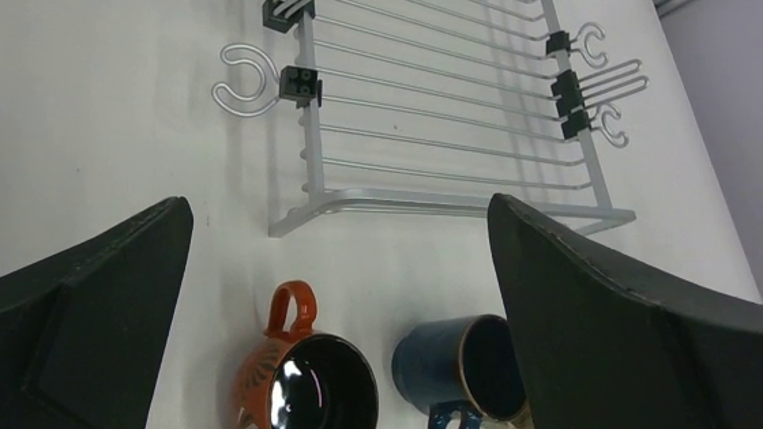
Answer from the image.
- forward reach from the jaw tips to the rack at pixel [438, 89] (millimetres): 292
- the rack horizontal side vs hand: right
- the dark blue cup distance from fingertips (millimetres): 221
